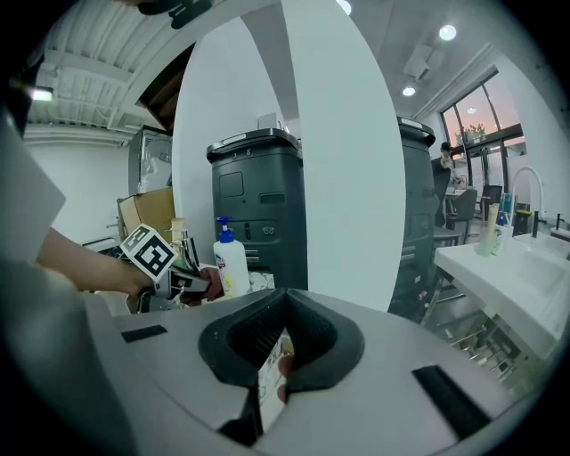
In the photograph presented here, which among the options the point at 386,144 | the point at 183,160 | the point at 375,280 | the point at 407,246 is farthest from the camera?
the point at 183,160

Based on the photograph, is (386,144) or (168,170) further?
(168,170)

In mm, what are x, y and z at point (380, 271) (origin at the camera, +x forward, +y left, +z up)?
(251, -207, -109)

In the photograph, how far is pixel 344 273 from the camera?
0.273m

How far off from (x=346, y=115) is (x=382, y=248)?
0.283 m

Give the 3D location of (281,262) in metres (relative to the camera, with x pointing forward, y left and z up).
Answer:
(0.662, 0.023, -0.205)

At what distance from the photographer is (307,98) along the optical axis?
22.7 centimetres

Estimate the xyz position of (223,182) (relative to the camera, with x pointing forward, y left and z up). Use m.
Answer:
(0.679, 0.344, 0.216)

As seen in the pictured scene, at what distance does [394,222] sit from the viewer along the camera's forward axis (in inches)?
8.99

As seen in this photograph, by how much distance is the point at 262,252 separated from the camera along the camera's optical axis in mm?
674

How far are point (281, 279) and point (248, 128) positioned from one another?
1.652 meters

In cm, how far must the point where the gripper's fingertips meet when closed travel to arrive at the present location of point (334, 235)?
19.3

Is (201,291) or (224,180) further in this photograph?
(224,180)

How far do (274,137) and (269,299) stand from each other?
655 millimetres

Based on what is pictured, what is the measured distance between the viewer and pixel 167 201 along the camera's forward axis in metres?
0.708

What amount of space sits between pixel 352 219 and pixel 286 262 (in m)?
0.483

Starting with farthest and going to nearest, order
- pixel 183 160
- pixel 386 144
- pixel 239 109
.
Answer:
pixel 239 109, pixel 183 160, pixel 386 144

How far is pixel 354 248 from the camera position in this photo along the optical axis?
0.849 feet

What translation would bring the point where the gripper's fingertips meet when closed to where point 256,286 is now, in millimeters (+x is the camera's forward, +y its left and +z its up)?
(177, 61, -93)

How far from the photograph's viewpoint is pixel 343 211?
0.253 metres

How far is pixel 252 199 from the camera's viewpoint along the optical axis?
64.9cm

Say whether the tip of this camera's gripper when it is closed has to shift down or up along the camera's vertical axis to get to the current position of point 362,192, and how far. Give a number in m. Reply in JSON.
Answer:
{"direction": "up", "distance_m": 0.109}

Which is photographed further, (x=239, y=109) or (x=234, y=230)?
(x=239, y=109)

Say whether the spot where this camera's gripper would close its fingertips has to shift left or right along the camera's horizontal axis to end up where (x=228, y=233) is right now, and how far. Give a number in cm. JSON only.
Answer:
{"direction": "left", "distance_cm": 11.5}

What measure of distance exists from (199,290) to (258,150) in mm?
618

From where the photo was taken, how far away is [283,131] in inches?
22.16

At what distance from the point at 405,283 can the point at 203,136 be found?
1628mm
